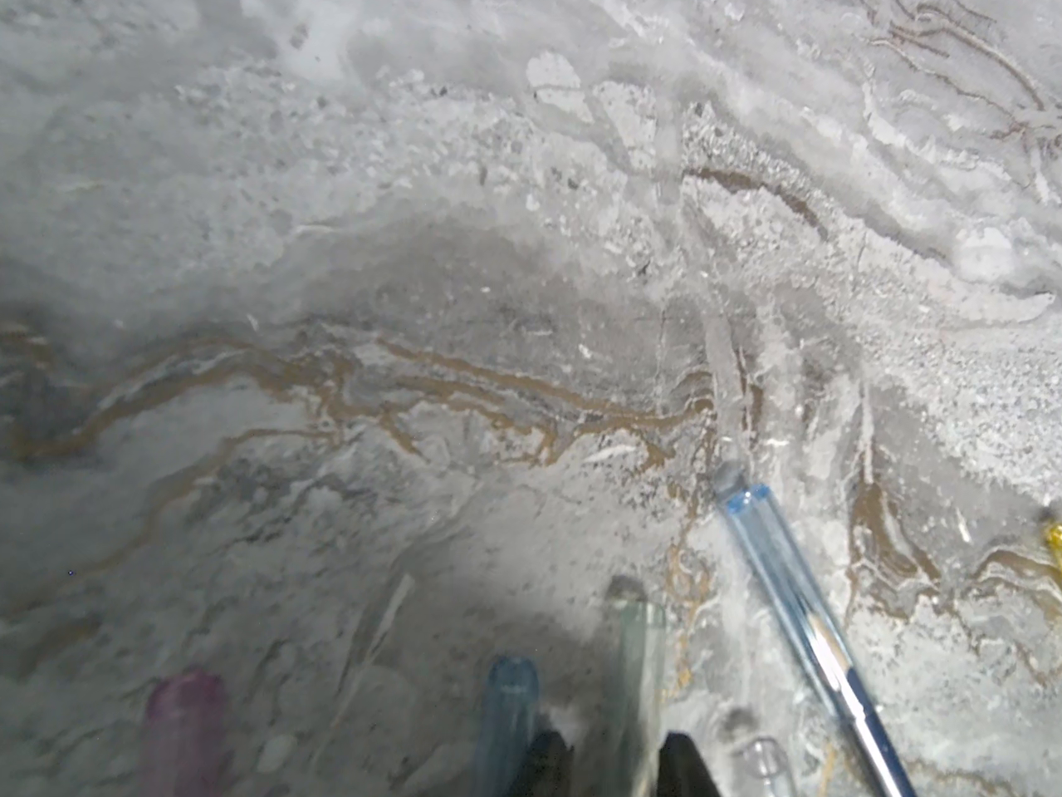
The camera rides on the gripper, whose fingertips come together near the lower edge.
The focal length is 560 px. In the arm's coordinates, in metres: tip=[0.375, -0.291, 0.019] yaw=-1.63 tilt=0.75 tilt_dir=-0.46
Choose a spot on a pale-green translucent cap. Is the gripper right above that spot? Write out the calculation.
Pale-green translucent cap: pixel (638, 666)
Where the gripper would land: (608, 765)
Offset right in the picture ≈ 0.006 m
Offset up in the picture ≈ 0.015 m
Picture right, in the arm's axes = (cos(yaw), sin(yaw)) = (cos(-1.63), sin(-1.63)) = (-0.059, -0.998)
Picture up, in the arm's axes = (-sin(yaw), cos(yaw)) = (0.998, -0.059)
Move = offset right · picture right + offset up · picture up = 0.006 · (-0.059, -0.998) + 0.015 · (0.998, -0.059) = (0.015, -0.007) m
New position = tip + move = (0.375, -0.291) + (0.015, -0.007) = (0.390, -0.298) m
Distance to move = √(0.015² + (-0.007)²) = 0.017 m
Lined up (within 0.02 m)? 0.017 < 0.02, so yes
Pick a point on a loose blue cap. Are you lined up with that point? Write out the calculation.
Loose blue cap: pixel (511, 717)
Where the gripper would land: (608, 765)
Offset right in the picture ≈ -0.018 m
Offset up in the picture ≈ 0.009 m
Picture right, in the arm's axes = (cos(yaw), sin(yaw)) = (cos(-1.63), sin(-1.63)) = (-0.059, -0.998)
Picture up, in the arm's axes = (-sin(yaw), cos(yaw)) = (0.998, -0.059)
Move = offset right · picture right + offset up · picture up = -0.018 · (-0.059, -0.998) + 0.009 · (0.998, -0.059) = (0.010, 0.017) m
New position = tip + move = (0.375, -0.291) + (0.010, 0.017) = (0.385, -0.274) m
Distance to move = √(0.010² + 0.017²) = 0.01972 m
Lined up (within 0.02 m)? 0.01972 < 0.02, so yes
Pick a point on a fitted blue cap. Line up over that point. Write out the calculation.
Fitted blue cap: pixel (763, 538)
Where the gripper would land: (608, 765)
Offset right in the picture ≈ 0.031 m
Offset up in the picture ≈ 0.038 m
Picture right, in the arm's axes = (cos(yaw), sin(yaw)) = (cos(-1.63), sin(-1.63)) = (-0.059, -0.998)
Picture up, in the arm's axes = (-sin(yaw), cos(yaw)) = (0.998, -0.059)
Move = offset right · picture right + offset up · picture up = 0.031 · (-0.059, -0.998) + 0.038 · (0.998, -0.059) = (0.036, -0.033) m
New position = tip + move = (0.375, -0.291) + (0.036, -0.033) = (0.411, -0.324) m
Distance to move = √(0.036² + (-0.033)²) = 0.049 m
Already lined up (within 0.02 m)? 0.049 ≥ 0.02, so no
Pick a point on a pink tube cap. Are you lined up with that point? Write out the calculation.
Pink tube cap: pixel (175, 788)
Where the gripper would land: (608, 765)
Offset right in the picture ≈ -0.065 m
Offset up in the picture ≈ 0.003 m
Picture right, in the arm's axes = (cos(yaw), sin(yaw)) = (cos(-1.63), sin(-1.63)) = (-0.059, -0.998)
Picture up, in the arm's axes = (-sin(yaw), cos(yaw)) = (0.998, -0.059)
Move = offset right · picture right + offset up · picture up = -0.065 · (-0.059, -0.998) + 0.003 · (0.998, -0.059) = (0.007, 0.065) m
New position = tip + move = (0.375, -0.291) + (0.007, 0.065) = (0.382, -0.226) m
Distance to move = √(0.007² + 0.065²) = 0.065 m
Lined up (within 0.02 m)? 0.065 ≥ 0.02, so no
